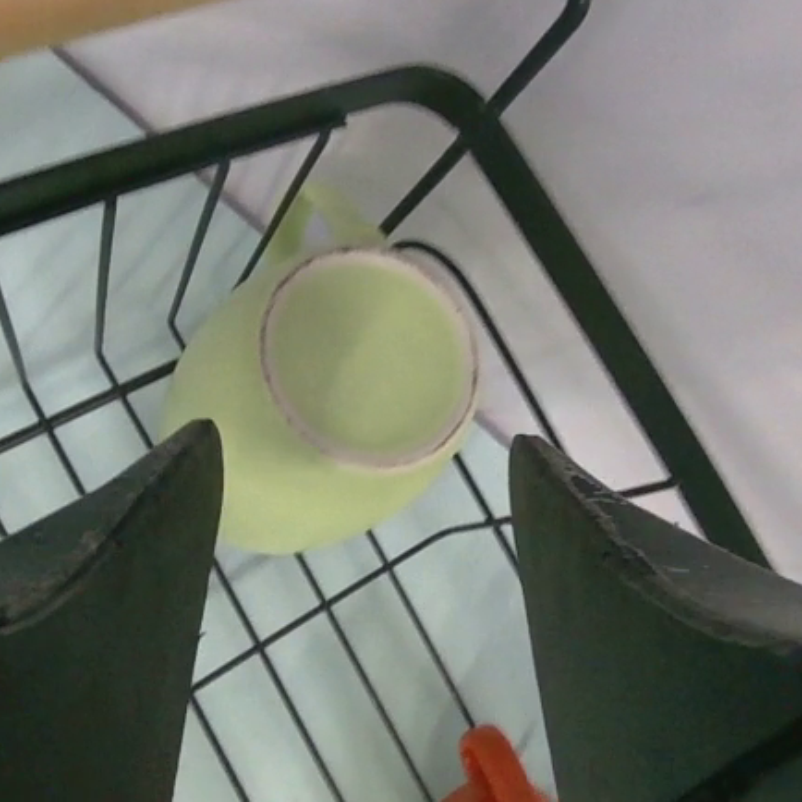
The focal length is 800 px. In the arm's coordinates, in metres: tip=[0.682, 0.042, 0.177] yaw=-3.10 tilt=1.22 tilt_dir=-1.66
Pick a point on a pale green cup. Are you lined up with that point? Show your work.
Pale green cup: pixel (328, 366)
Going straight down, the gripper lands at: (327, 474)
Gap right in the picture ≈ -0.001 m
Gap up in the picture ≈ 0.024 m
Picture right, in the arm's axes = (cos(yaw), sin(yaw)) = (cos(-3.10), sin(-3.10)) = (-0.999, -0.042)
Picture up, in the arm's axes = (-sin(yaw), cos(yaw)) = (0.042, -0.999)
Move = gap right × picture right + gap up × picture up = -0.001 × (-0.999, -0.042) + 0.024 × (0.042, -0.999) = (0.002, -0.024) m
New position = tip + move = (0.682, 0.042) + (0.002, -0.024) = (0.684, 0.018) m
Length of the move = √(0.002² + (-0.024)²) = 0.024 m
Lined up (within 0.02 m)? 0.024 ≥ 0.02, so no
